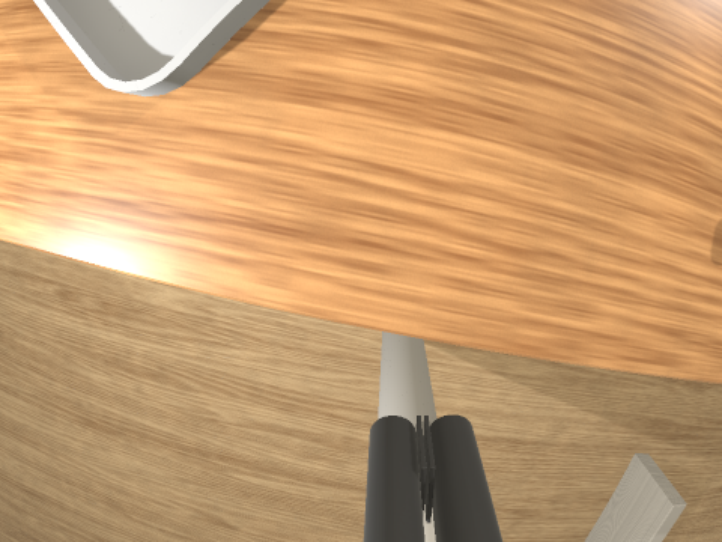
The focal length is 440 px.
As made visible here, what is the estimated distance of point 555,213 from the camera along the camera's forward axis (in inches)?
7.56

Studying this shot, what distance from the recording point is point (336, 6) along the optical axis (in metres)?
0.176

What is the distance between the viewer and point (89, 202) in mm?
206

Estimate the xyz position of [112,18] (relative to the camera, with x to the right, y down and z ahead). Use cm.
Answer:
(-13.0, -12.7, 17.8)

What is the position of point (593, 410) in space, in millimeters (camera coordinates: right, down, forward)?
(685, 418, 1152)

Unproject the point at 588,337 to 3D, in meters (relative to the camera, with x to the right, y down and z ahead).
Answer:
(0.117, 0.035, 0.206)

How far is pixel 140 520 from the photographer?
1.398 metres

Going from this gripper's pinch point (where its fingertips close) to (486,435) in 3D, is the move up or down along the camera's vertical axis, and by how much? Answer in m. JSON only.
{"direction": "down", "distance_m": 0.431}

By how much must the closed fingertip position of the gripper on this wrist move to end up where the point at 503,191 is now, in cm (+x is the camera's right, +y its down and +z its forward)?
(4.8, -8.4, 7.6)

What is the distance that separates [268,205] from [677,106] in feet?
0.687

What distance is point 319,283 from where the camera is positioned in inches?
8.19

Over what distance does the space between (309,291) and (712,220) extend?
0.711ft

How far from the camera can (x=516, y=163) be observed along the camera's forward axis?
18.8cm

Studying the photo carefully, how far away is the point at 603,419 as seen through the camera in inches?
45.62

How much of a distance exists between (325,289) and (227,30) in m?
0.129

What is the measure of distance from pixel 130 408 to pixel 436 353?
0.979 metres

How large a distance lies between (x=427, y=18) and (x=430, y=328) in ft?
0.474

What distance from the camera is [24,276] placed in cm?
117.2

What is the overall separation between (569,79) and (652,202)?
75 millimetres

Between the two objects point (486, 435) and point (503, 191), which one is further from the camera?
point (486, 435)

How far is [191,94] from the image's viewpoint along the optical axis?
0.622 ft
